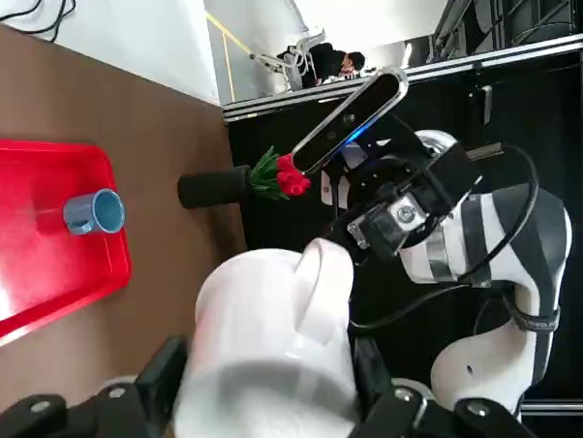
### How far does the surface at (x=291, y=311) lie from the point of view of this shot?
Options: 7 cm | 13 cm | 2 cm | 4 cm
13 cm

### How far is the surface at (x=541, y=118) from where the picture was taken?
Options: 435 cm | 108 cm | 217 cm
108 cm

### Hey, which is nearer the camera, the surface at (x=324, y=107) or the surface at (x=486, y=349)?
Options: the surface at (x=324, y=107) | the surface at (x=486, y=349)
the surface at (x=486, y=349)

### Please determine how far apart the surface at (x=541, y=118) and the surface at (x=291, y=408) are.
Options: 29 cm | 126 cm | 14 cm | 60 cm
126 cm

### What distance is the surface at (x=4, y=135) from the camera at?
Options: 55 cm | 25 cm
55 cm

